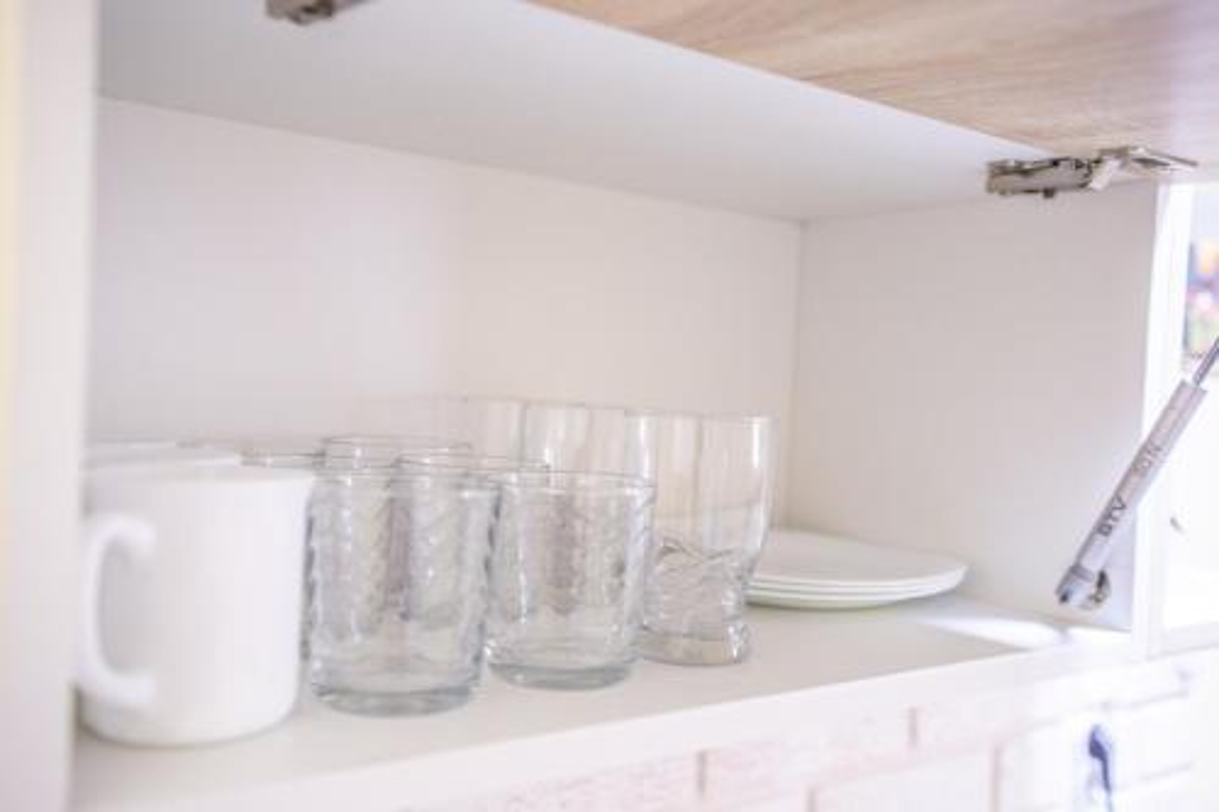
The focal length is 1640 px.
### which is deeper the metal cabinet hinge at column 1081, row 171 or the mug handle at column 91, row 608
The metal cabinet hinge is more distant.

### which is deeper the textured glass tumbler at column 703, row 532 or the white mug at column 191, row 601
The textured glass tumbler is more distant.

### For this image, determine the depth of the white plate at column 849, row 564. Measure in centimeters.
I'd estimate 91.6 cm.

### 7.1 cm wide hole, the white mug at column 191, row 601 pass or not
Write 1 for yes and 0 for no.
0

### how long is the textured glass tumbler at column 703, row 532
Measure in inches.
Probably 4.5 in.

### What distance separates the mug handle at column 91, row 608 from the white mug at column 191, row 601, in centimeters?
Just about 3.9 cm.

